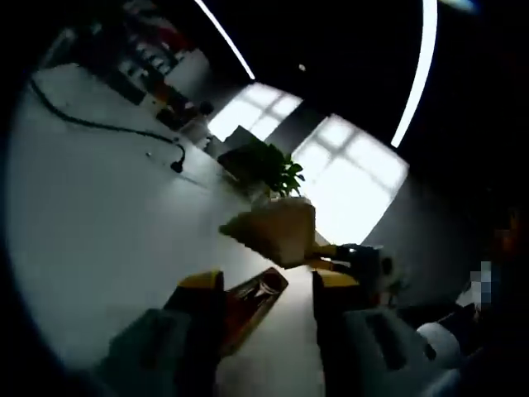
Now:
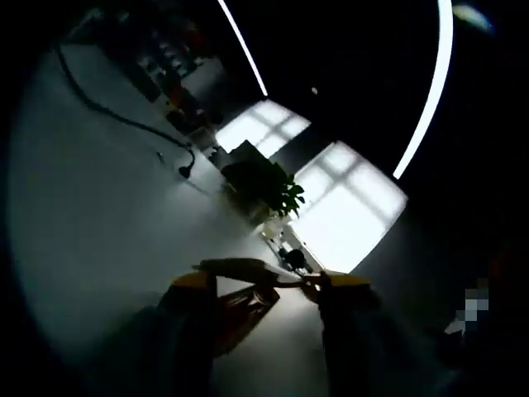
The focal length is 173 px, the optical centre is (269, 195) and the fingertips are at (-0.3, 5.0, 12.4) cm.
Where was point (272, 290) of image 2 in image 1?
[280, 277]
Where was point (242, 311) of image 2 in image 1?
[250, 303]
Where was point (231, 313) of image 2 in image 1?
[239, 306]
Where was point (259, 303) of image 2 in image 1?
[266, 293]
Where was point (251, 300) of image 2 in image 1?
[258, 291]
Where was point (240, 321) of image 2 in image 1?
[247, 315]
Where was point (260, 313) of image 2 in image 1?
[269, 302]
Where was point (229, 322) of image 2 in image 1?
[236, 317]
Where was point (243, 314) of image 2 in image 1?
[251, 307]
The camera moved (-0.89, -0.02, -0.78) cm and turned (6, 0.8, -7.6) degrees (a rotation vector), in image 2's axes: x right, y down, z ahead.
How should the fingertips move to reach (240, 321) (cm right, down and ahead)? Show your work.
In image 1: (247, 315)
Lens distortion: too large to triangulate
Depth by eye ≈ 15.9 cm
Right of the camera ≈ -3.4 cm
Down from the camera ≈ 14.4 cm
Offset = (right, down, depth) - fingertips = (-3.4, 14.4, 15.9) - (-0.3, 5.0, 12.4) = (-3.1, 9.4, 3.5) cm
Between the fingers? no
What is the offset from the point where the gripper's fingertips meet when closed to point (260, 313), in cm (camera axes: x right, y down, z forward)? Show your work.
In image 1: (269, 302)
Lens distortion: too large to triangulate
Depth by eye ≈ 19.8 cm
Right of the camera ≈ -1.2 cm
Down from the camera ≈ 16.0 cm
Offset = (right, down, depth) - fingertips = (-1.2, 16.0, 19.8) - (-0.3, 5.0, 12.4) = (-0.9, 11.0, 7.4) cm
Between the fingers? no
